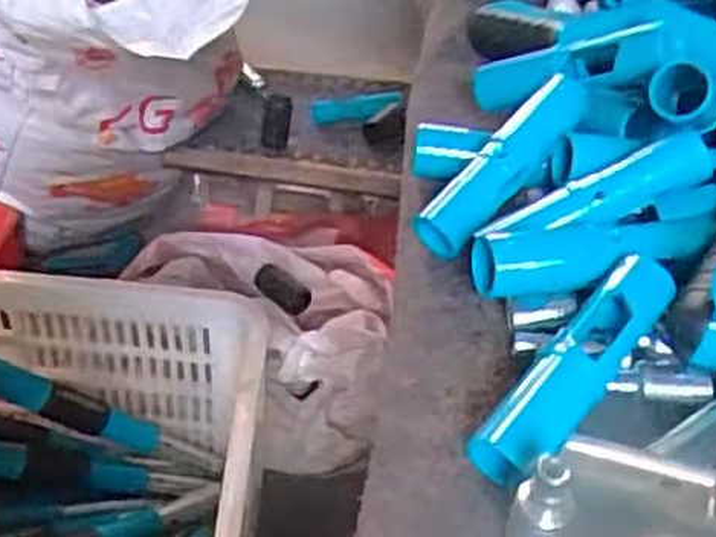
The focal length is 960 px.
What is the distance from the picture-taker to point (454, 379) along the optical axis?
445 millimetres

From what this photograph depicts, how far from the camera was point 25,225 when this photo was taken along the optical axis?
1254mm

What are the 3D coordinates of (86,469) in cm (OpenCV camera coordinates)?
(-26.0, 19.2, 91.4)

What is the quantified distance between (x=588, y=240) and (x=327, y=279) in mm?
622

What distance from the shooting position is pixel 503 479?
0.398 metres

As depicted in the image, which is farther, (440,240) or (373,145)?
(373,145)

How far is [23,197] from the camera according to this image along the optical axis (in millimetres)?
1214

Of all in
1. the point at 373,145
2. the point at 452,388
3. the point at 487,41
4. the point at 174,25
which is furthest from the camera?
the point at 373,145

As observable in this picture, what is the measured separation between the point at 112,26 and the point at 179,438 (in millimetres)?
409

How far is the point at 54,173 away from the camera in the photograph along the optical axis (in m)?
1.180

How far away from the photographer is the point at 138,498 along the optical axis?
0.909 metres

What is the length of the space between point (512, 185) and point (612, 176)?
0.188 ft

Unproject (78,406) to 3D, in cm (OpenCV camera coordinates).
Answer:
(-26.0, 12.9, 88.8)

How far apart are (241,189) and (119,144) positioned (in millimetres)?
352

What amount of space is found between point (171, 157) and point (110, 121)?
9.7cm

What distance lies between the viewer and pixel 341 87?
138.2cm

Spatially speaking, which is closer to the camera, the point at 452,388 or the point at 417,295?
the point at 452,388

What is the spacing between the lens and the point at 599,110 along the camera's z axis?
535 mm

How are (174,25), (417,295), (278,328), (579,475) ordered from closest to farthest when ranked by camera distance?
1. (579,475)
2. (417,295)
3. (174,25)
4. (278,328)

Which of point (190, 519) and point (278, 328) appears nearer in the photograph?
point (190, 519)

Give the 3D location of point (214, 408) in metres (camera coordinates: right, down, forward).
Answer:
(-0.143, 0.140, 0.954)

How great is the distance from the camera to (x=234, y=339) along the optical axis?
0.890 m

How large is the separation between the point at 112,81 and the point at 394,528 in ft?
2.636
